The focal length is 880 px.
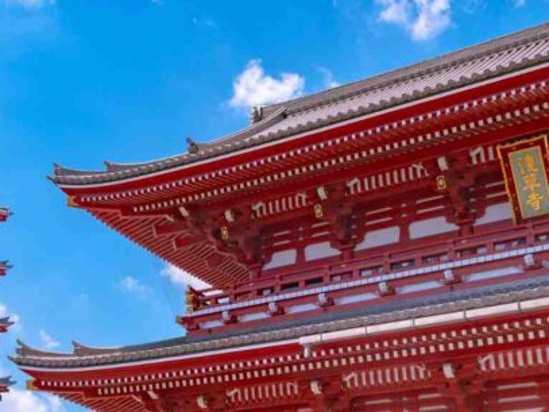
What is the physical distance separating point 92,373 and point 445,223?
23.5ft

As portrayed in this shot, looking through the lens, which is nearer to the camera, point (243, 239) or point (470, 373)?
point (470, 373)

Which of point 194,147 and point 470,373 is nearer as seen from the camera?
point 470,373

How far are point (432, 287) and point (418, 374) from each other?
5.44 feet

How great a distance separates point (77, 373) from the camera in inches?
647

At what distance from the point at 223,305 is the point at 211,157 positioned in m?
2.96

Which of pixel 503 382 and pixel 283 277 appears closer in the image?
pixel 503 382

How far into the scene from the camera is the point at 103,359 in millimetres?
16072

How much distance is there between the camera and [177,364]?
15.4 m

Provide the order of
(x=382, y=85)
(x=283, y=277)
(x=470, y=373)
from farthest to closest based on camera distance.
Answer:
(x=382, y=85), (x=283, y=277), (x=470, y=373)

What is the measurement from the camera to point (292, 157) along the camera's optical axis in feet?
53.5

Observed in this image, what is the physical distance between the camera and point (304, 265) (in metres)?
17.4

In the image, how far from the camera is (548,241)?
14963mm

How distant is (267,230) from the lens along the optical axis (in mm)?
18139

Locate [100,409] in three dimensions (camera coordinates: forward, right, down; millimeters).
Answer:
(17832, -3570, 4176)

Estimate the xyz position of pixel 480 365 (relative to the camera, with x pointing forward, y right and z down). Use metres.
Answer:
(14.16, 3.32, 2.56)

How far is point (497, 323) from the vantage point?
12.9 meters

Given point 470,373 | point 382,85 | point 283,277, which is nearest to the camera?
point 470,373

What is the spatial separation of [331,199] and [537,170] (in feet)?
12.8

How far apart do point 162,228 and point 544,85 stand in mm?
8587

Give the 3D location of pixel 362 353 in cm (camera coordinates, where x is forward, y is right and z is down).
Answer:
(1406, 140, 236)

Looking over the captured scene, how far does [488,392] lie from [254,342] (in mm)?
4013

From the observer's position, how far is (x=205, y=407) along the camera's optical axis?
16.4 m
